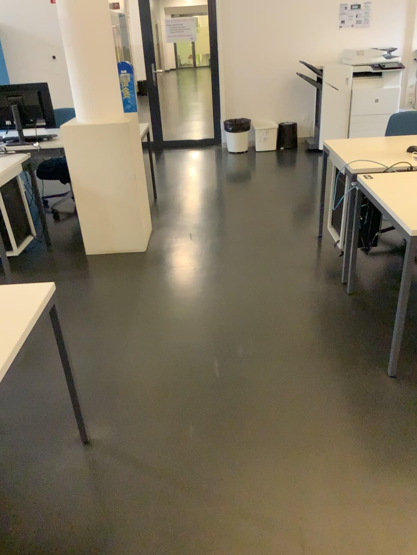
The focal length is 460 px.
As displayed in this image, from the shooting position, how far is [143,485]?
1689 millimetres

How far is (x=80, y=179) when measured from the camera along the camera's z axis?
3342 millimetres

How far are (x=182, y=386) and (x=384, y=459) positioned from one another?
2.98 ft

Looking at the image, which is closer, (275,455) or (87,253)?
(275,455)

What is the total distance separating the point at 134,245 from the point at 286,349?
165cm

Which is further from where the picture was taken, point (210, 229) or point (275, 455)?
point (210, 229)

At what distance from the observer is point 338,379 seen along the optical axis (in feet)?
7.02

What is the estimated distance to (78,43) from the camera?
3.00 meters

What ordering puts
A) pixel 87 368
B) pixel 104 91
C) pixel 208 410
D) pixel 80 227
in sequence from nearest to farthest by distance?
pixel 208 410, pixel 87 368, pixel 104 91, pixel 80 227

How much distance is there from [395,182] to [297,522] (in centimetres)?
168

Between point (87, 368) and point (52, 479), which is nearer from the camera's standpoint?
point (52, 479)

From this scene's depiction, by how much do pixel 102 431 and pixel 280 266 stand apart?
1.73 m

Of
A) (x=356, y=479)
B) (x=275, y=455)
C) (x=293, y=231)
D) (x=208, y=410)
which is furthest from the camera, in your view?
(x=293, y=231)

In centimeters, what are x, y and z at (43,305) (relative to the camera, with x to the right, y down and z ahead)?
(-54, 11, 154)

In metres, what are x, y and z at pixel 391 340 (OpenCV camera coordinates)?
(0.86, 0.32, 2.18)

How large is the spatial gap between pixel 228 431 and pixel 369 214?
5.20 feet

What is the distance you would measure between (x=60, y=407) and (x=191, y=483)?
0.72 metres

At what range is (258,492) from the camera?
1.64 meters

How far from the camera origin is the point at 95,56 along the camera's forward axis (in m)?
3.07

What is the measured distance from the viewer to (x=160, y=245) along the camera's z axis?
367 cm

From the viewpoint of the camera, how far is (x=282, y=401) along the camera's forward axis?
204 centimetres

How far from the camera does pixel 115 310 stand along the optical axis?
281 centimetres

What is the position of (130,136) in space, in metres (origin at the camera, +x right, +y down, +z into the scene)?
(-0.54, -0.94, 3.23)
